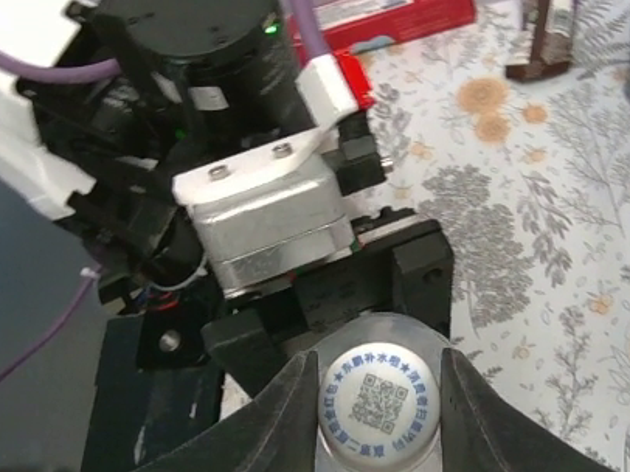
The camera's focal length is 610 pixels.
> Which has the lower depth value, pixel column 318, row 329 or pixel column 512, row 176?
pixel column 318, row 329
> distance from camera to pixel column 3, row 455 (centimetres)? Just the number.
55.8
> Taking depth into account, what's the distance between pixel column 629, row 230 and pixel column 3, row 455 (centimetres)? Just the number.
56.3
> what depth is pixel column 629, row 230 at
Report lengths in centimetres. Just the number.
43.9
